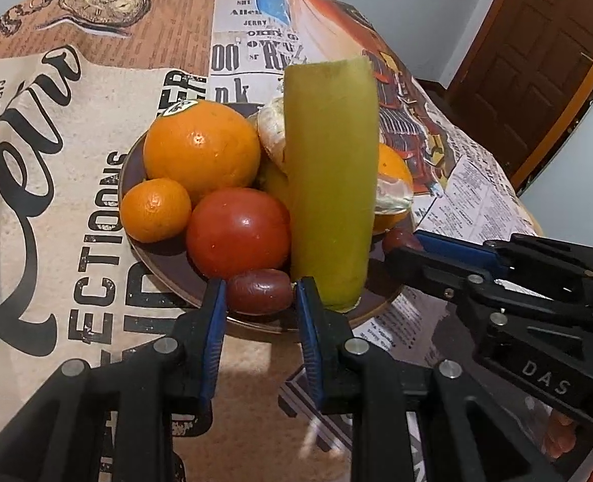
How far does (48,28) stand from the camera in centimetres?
19.4

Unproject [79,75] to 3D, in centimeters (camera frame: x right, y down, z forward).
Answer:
(-19.2, -14.5, 20.0)

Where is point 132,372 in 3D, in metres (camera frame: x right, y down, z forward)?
(-0.040, 0.035, 0.067)

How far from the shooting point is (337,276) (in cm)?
13.0

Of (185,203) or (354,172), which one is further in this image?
(185,203)

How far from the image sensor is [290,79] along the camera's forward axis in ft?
0.321

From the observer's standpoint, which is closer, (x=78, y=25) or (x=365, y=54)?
(x=78, y=25)

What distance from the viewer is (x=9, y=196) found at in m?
0.131

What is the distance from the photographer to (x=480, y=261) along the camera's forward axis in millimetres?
139

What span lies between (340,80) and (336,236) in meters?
0.058

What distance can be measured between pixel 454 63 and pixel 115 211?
2.317m

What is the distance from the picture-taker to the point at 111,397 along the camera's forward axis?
6.2 centimetres

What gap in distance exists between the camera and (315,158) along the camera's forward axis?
108 millimetres

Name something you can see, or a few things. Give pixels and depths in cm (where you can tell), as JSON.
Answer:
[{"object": "newspaper-print cloth", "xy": [25, 195], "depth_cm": 14.0}, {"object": "brown door", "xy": [558, 22]}, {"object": "dark red date", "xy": [259, 290], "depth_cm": 12.1}, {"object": "small mandarin", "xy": [155, 210], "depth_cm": 12.4}, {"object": "upright green stalk", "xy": [332, 195], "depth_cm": 11.3}, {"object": "dark brown plate", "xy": [175, 267], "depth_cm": 13.6}]

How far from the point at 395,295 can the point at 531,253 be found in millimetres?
81

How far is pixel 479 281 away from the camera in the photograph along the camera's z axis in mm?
113

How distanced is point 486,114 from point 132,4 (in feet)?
6.859

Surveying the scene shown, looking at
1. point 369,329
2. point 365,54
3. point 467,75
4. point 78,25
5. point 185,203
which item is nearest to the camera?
point 185,203
